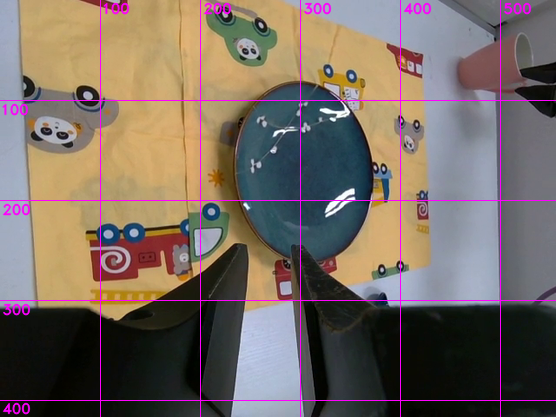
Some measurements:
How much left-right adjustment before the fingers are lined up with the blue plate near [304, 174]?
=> Right by 1.4 inches.
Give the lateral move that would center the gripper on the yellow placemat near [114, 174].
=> Left by 5.6 inches.
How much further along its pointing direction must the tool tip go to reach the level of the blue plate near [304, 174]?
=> About 8.7 inches.
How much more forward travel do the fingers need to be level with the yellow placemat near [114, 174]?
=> About 5.3 inches.
